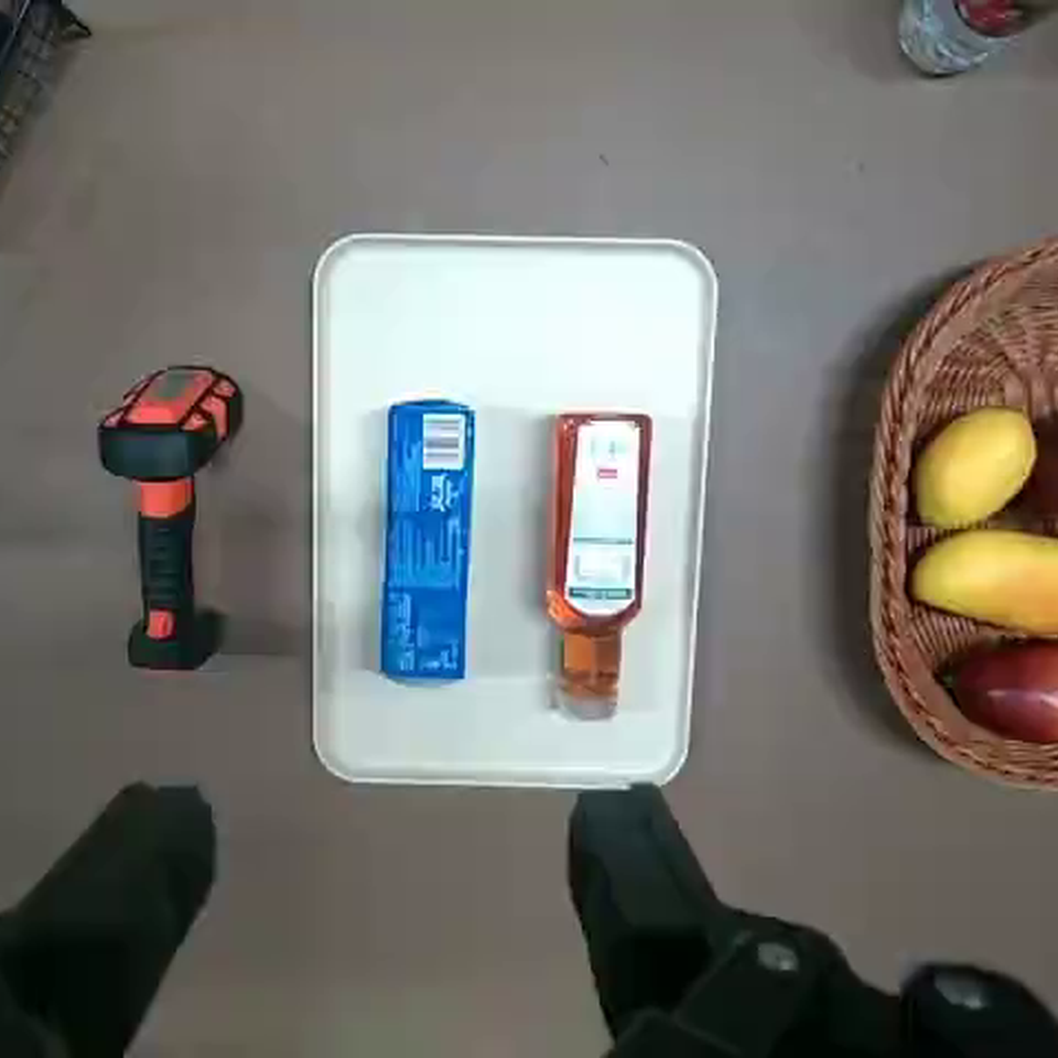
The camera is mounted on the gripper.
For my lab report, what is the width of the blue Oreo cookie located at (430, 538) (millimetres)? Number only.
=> 54
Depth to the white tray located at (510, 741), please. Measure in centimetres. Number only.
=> 61.1
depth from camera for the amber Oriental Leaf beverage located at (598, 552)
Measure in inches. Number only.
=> 20.8
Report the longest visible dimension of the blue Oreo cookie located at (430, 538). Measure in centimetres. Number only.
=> 17.7
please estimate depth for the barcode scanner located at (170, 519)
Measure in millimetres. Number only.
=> 523
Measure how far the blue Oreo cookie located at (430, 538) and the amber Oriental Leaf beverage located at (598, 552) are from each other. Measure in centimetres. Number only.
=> 10.4
